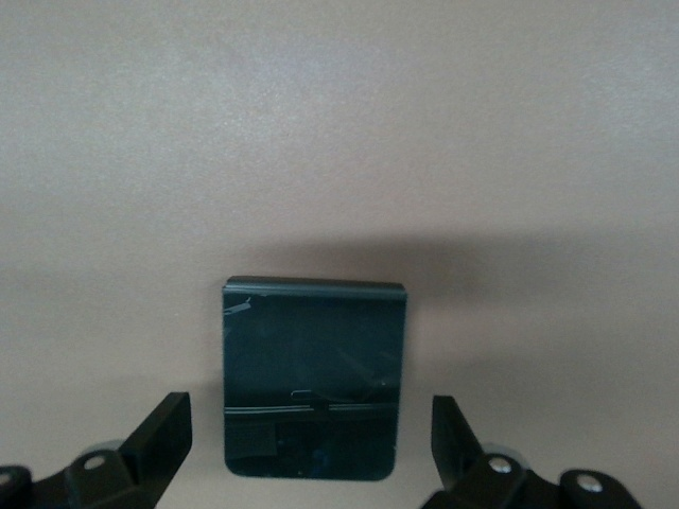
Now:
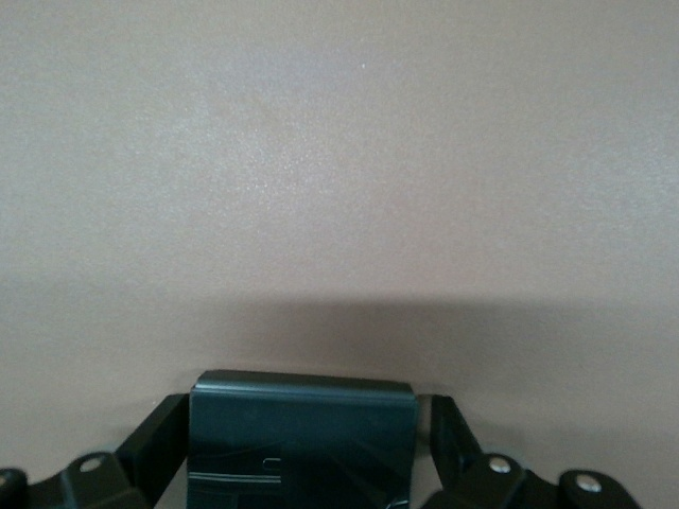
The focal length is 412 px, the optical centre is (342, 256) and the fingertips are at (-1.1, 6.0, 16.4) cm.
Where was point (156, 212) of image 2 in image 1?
[150, 154]
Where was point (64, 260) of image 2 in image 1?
[81, 205]
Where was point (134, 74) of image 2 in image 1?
[107, 31]
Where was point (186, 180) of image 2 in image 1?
[171, 123]
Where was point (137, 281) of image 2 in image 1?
[145, 216]
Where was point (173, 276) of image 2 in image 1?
[175, 208]
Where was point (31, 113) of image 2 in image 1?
[25, 79]
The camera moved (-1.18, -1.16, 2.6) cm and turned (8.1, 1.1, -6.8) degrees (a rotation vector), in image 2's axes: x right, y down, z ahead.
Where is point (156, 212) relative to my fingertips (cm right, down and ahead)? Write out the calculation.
Same point in image 1: (150, 154)
Lens distortion: small
Corrected for the turn = (150, 154) rotated by (-8.1, -1.1, 6.8) degrees = (156, 192)
Shift in y = 192 − 212 = -20 px
Pixels from centre = 192 − 256 = -64 px
Depth = (focal length × move down − pixels from centre × move ahead) / shift = (412 × (-1.16) − (-64) × 2.6) / (-20) = (-477.92 − (-166.4)) / (-20) = -311.52 / (-20) = 15.6 cm
Right of the camera = (x − centre x) × depth / focal length = (156 − 342) × 15.6 / 412 = -7.0 cm
Down from the camera = (y − centre y) × depth / focal length = (212 − 256) × 15.6 / 412 = -1.7 cm
From the fingertips = (right, down, depth) − fingertips = (-7.0, -1.7, 15.6) − (-1.1, 6.0, 16.4) = (-5.9, -7.7, -0.8) cm
Between the fingers? no
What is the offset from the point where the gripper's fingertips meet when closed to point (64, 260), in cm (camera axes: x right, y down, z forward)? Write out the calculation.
Same point in image 1: (81, 205)
Lens distortion: small
Corrected for the turn = (81, 205) rotated by (-8.1, -1.1, 6.8) degrees = (78, 232)
Shift in y = 232 − 260 = -28 px
Pixels from centre = 232 − 256 = -24 px
Depth = (focal length × move down − pixels from centre × move ahead) / shift = (412 × (-1.16) − (-24) × 2.6) / (-28) = (-477.92 − (-62.4)) / (-28) = -415.52 / (-28) = 14.8 cm
Right of the camera ≈ -10.1 cm
Down from the camera ≈ 0.2 cm
From the fingertips = (right, down, depth) − fingertips = (-10.1, 0.2, 14.8) − (-1.1, 6.0, 16.4) = (-9.0, -5.8, -1.6) cm
Between the fingers? no
